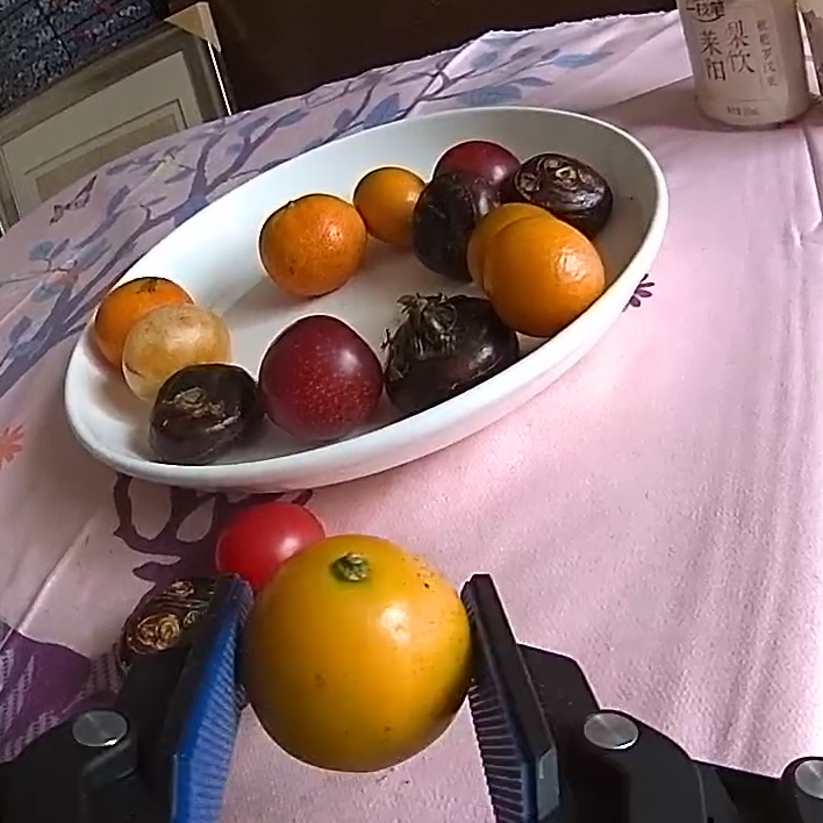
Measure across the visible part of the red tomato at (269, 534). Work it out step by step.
Real span ≈ 2.9 cm
Edge pixels: (224, 573), (303, 507)
Span in the image = √((303 − 224)² + (573 − 507)²) = 103 px
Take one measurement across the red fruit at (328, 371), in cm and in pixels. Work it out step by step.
Real span ≈ 3.7 cm
Edge pixels: (276, 424), (361, 339)
Span in the image = √((361 − 276)² + (424 − 339)²) = 120 px
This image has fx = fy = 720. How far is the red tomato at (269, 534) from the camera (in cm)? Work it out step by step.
Depth = focal length × real span / span in the image = 720 × 2.9 / 103 = 20.3 cm
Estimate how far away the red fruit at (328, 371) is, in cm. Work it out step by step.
Depth = focal length × real span / span in the image = 720 × 3.7 / 120 = 22.2 cm
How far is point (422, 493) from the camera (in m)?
0.216
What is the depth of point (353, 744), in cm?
9.4
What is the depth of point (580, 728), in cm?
7.5
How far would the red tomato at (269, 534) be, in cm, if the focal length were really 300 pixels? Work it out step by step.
Depth = focal length × real span / span in the image = 300 × 2.9 / 103 = 8.4 cm
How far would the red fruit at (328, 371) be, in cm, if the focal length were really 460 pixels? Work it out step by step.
Depth = focal length × real span / span in the image = 460 × 3.7 / 120 = 14.2 cm
